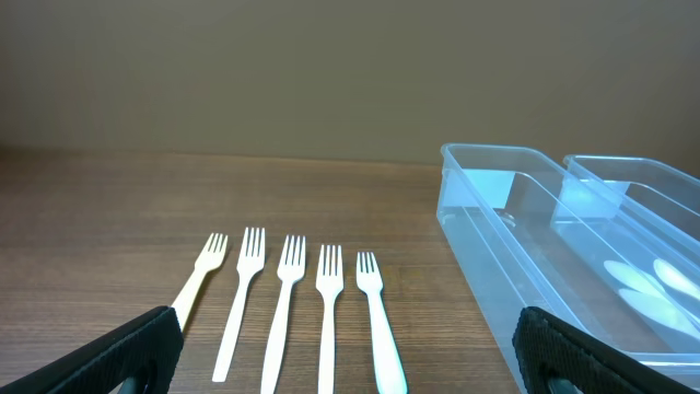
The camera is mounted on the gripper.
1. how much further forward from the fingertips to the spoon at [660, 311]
Close to 7.4 inches.
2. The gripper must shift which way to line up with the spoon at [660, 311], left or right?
From what I can see, right.
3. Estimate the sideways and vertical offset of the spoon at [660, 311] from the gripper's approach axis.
Move the gripper 11.8 inches right and 6.9 inches down.
